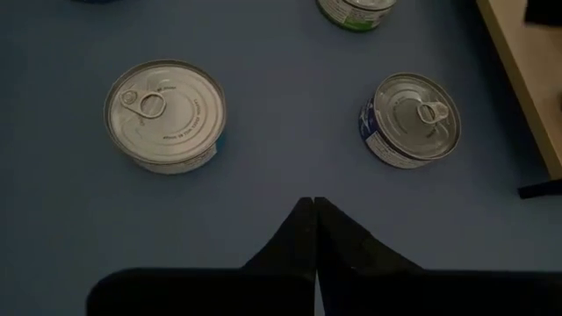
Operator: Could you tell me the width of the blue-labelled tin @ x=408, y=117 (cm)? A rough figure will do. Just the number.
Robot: 8
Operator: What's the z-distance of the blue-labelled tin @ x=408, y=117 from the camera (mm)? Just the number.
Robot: 253
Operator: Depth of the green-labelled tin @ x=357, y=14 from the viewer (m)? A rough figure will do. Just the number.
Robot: 0.29
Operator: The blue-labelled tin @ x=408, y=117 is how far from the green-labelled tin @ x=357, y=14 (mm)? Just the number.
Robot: 122
